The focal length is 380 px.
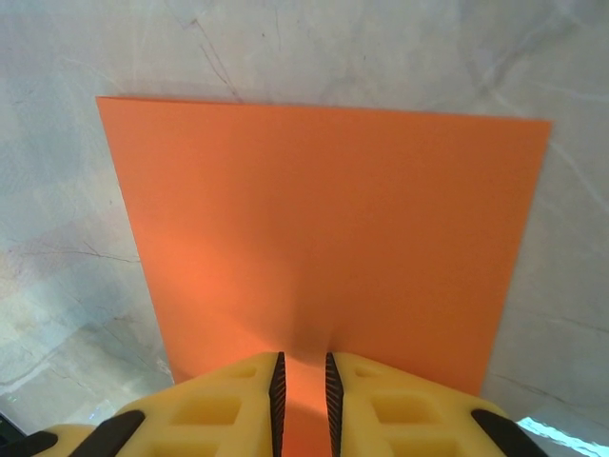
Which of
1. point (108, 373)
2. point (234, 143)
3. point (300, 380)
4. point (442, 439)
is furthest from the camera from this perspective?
point (108, 373)

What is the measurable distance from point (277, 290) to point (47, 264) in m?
0.123

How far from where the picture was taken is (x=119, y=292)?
135 millimetres

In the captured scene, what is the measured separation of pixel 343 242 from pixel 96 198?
8.4cm

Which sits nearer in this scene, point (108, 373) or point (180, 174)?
point (180, 174)

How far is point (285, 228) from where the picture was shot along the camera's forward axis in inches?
3.18

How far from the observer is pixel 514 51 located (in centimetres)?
4.9

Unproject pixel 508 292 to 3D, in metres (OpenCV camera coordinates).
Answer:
(0.035, 0.011, 0.063)

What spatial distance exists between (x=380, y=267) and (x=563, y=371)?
3.6 cm

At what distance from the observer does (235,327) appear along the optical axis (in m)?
0.105

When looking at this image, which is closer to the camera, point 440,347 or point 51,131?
point 440,347

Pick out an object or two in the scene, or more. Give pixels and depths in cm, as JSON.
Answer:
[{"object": "sheet", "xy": [324, 219], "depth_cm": 7.5}]

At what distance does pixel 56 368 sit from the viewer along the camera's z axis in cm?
21.3

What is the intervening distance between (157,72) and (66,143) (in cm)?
5.0

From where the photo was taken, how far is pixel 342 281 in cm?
7.9

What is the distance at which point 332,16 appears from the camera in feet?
0.194

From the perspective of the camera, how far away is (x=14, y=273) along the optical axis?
0.182m

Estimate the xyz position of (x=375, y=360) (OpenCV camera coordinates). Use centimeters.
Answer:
(1.7, 2.9, 8.4)
